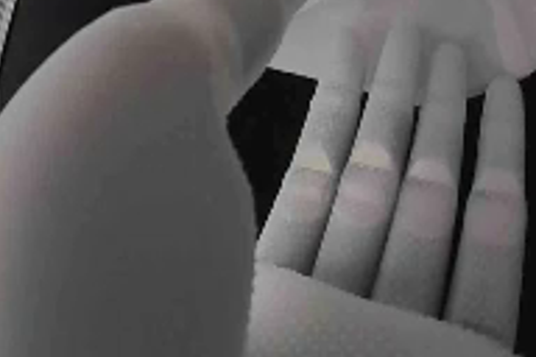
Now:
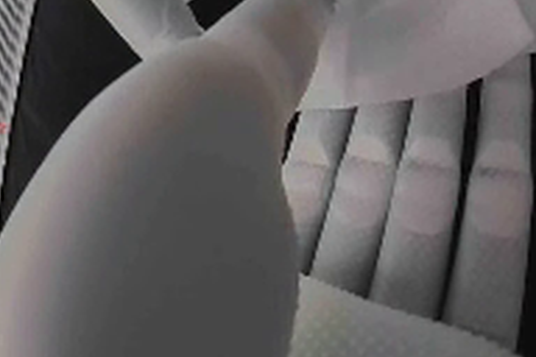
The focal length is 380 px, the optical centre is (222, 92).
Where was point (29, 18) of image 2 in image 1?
out of view
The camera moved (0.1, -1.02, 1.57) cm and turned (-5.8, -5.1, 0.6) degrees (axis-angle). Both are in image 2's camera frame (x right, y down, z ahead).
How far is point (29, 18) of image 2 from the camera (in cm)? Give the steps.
Match in image 1: out of view, so can't triangulate
Depth by eye ≈ 124.9 cm
